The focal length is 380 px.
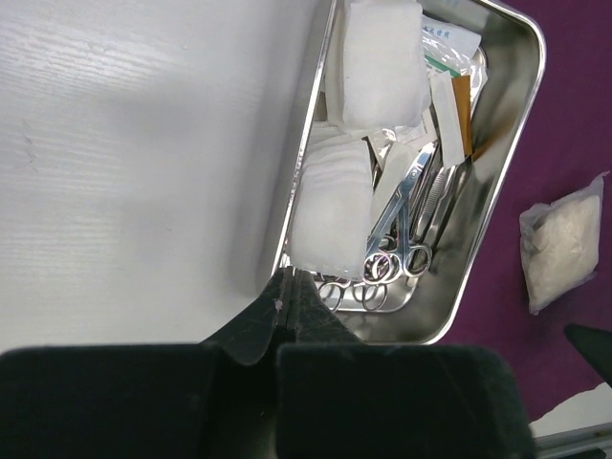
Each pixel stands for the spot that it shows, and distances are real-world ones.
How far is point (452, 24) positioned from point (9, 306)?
33.0 centimetres

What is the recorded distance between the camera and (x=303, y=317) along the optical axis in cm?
9.3

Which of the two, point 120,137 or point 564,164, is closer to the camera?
point 120,137

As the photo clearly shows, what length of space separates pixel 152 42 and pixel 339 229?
150 mm

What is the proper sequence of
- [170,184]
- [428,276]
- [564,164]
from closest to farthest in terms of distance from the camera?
1. [170,184]
2. [428,276]
3. [564,164]

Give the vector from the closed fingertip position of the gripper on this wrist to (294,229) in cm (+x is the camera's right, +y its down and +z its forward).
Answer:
(-0.3, -1.9, 8.5)

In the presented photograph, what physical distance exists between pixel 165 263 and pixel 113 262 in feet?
0.101

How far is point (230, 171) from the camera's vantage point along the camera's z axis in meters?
0.240

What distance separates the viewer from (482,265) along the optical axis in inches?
13.79

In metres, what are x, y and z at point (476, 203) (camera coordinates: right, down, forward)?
(0.127, -0.024, 0.282)

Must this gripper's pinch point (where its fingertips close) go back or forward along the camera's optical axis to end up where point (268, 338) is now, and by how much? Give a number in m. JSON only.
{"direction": "back", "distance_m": 0.069}

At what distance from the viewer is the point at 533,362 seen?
1.414 ft

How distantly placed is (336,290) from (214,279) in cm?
9.4

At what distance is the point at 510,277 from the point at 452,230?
0.386ft

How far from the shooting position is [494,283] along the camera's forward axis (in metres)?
0.365

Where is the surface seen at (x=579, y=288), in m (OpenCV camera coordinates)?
(0.307, 0.060, 0.419)

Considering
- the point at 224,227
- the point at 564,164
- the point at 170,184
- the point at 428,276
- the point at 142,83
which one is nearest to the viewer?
the point at 142,83

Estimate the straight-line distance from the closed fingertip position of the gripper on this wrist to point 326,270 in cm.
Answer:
10.0

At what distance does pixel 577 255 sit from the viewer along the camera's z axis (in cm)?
35.9

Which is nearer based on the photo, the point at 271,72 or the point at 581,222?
the point at 271,72

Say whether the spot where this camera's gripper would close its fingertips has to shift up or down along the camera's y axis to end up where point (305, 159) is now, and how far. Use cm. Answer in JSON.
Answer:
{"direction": "up", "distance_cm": 5.9}

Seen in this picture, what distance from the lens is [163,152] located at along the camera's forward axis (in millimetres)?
222

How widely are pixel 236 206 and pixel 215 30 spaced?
4.11 inches

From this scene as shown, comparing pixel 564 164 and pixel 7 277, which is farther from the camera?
pixel 564 164

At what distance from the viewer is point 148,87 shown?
208 millimetres

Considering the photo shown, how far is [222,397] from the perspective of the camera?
43mm

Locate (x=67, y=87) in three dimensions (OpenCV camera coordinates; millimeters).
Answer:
(-127, -77, 194)
